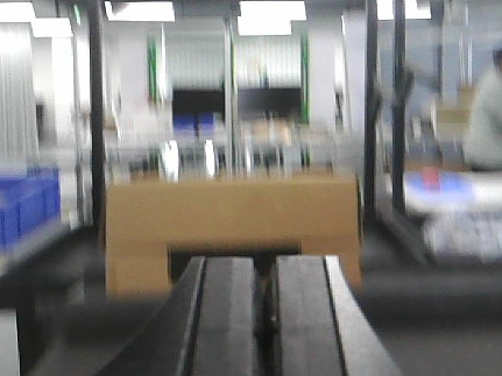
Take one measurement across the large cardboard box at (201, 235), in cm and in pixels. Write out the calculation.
Physical size ≈ 44.6 cm
Edge pixels: (106, 239), (359, 229)
Apparent size = √((359 - 106)² + (239 - 229)²) = 253 px
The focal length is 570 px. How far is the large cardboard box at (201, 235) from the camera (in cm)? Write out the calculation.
Distance from the camera = focal length × physical size / apparent size = 570 × 44.6 / 253 = 100.5 cm
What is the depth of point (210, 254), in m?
0.99
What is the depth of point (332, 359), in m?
0.08
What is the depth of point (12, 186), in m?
1.84
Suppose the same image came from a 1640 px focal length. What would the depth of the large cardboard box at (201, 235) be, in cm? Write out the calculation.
Distance from the camera = focal length × physical size / apparent size = 1640 × 44.6 / 253 = 289.1 cm
